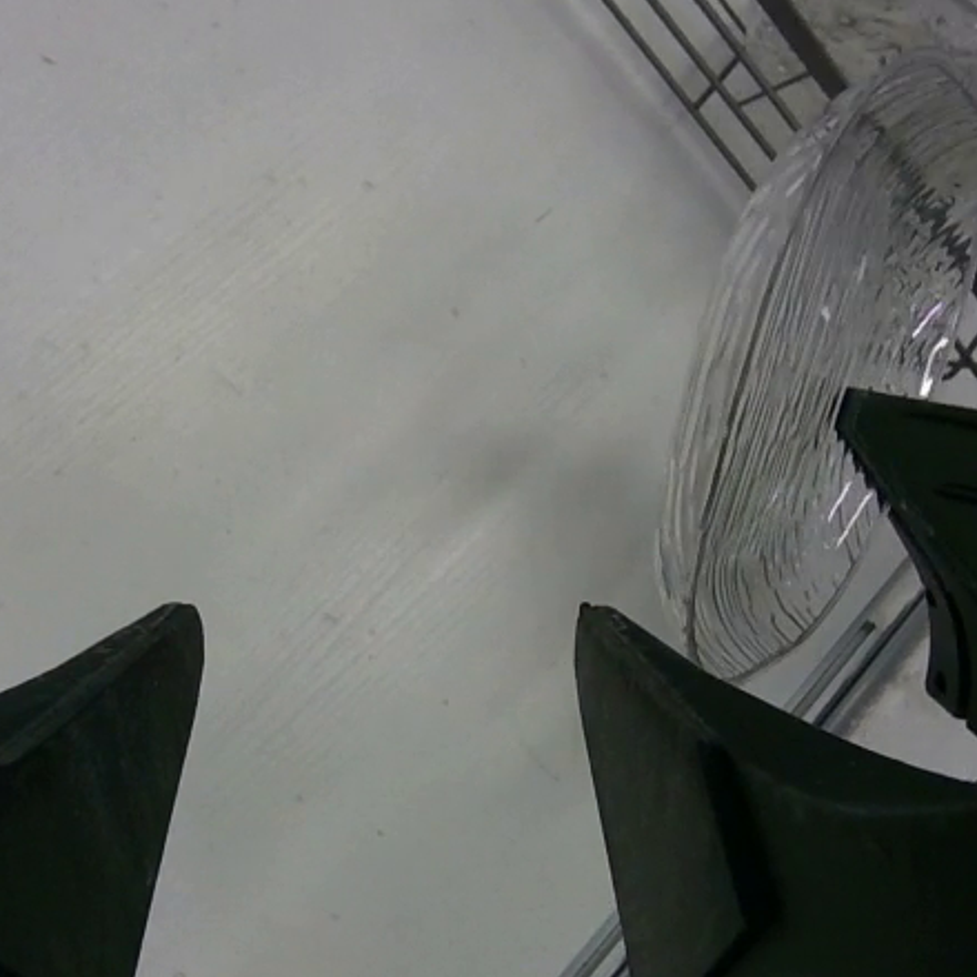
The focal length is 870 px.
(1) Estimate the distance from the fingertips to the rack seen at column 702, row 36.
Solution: 386 millimetres
